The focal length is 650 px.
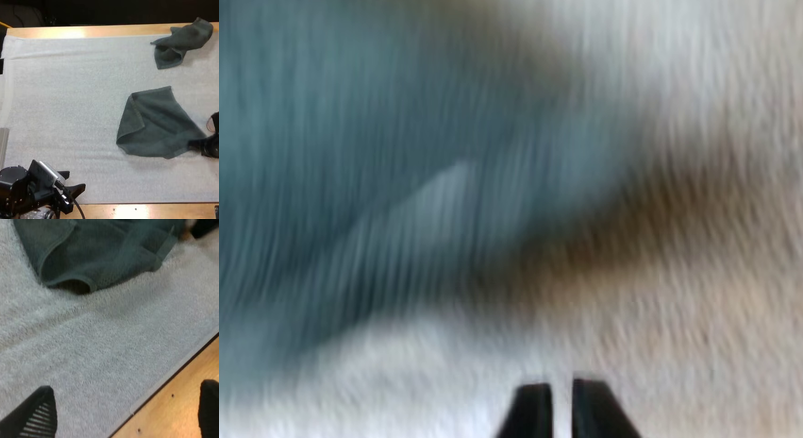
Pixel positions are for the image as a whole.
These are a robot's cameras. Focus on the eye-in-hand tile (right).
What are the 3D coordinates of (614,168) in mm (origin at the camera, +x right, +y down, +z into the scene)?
(21, -10, 130)

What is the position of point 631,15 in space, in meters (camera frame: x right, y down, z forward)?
(0.023, -0.039, 0.124)

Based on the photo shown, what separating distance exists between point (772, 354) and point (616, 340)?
0.034m

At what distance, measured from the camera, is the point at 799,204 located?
129mm

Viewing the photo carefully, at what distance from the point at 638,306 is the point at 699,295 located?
13mm

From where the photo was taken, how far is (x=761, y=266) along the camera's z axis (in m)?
0.135

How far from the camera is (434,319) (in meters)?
0.143

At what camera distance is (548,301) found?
143mm

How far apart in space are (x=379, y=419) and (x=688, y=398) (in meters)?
0.079

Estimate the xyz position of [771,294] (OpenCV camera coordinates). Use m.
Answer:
(0.056, 0.016, 0.137)

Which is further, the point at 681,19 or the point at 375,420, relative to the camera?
the point at 375,420

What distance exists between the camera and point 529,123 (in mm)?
127

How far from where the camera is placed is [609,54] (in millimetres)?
128

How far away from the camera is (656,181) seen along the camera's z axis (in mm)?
132

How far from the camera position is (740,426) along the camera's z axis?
0.494 feet

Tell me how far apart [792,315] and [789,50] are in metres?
0.056

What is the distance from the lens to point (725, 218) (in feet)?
0.437

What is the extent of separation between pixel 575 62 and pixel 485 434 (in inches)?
3.82

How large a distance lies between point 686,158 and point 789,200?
0.072 feet

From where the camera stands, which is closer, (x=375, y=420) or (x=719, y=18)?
(x=719, y=18)
